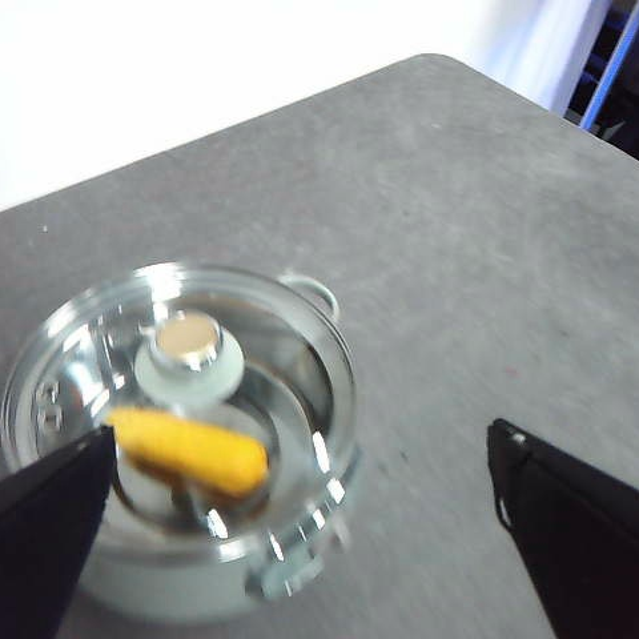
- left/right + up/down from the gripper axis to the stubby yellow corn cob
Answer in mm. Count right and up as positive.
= -55, -180
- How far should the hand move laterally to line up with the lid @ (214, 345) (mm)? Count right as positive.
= -55
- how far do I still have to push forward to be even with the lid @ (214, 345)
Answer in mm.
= 235
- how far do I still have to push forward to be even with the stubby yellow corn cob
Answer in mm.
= 265
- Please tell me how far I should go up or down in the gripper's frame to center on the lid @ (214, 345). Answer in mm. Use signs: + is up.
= -76
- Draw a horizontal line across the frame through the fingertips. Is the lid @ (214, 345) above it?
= yes
